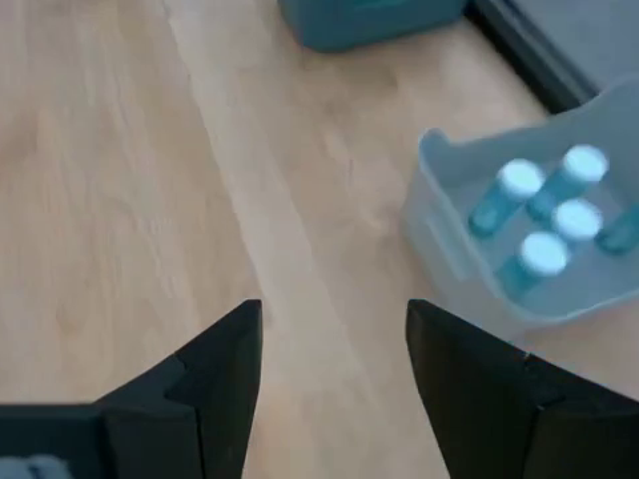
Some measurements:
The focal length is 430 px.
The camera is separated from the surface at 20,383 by 0.262 meters.
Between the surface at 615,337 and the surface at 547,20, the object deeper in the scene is the surface at 547,20.
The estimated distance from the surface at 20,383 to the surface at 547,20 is 0.680 meters.
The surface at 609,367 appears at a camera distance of 0.298 meters.
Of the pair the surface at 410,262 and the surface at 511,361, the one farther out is the surface at 410,262.
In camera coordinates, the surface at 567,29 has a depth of 0.561 meters.
